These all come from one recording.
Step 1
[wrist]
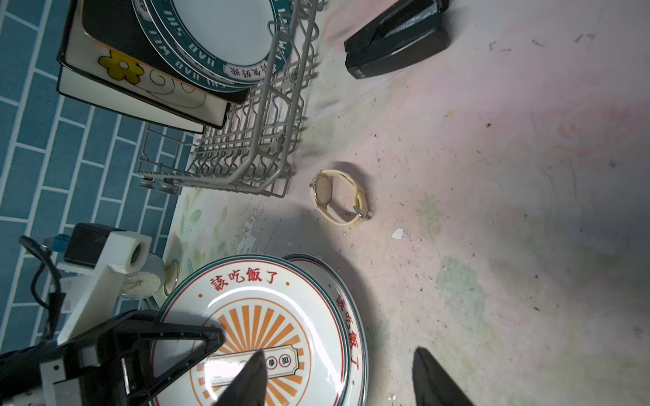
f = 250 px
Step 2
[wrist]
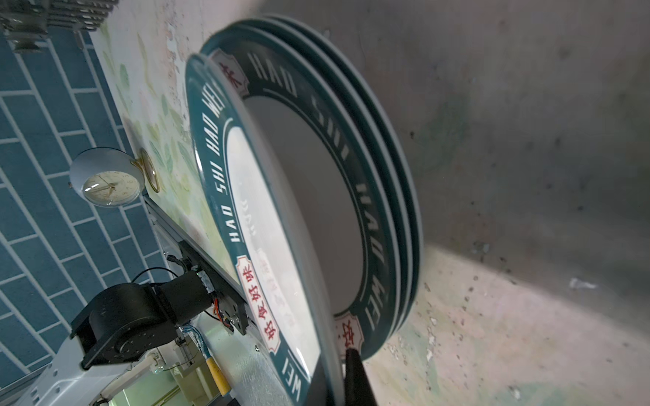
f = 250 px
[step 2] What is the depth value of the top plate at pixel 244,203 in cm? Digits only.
18.0
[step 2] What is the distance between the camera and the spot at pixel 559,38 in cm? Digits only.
6.8
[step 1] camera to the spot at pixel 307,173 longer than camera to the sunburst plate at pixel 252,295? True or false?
true
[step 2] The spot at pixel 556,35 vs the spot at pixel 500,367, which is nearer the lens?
spot at pixel 556,35
